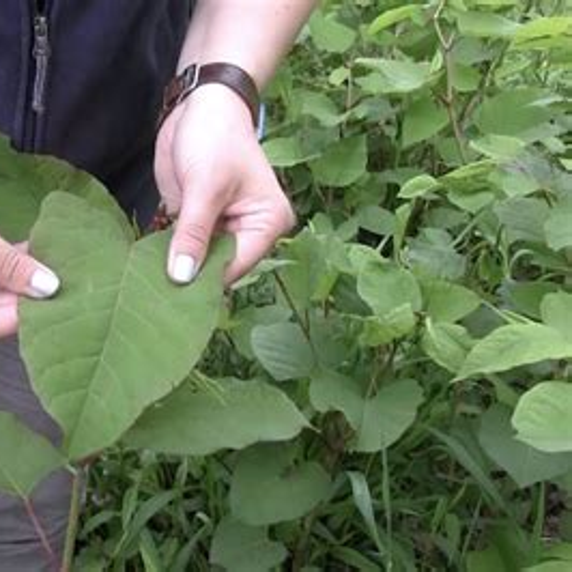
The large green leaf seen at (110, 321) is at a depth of 1.3 m.
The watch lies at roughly 1.5 m from the camera.
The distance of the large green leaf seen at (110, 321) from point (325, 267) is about 0.5 m.
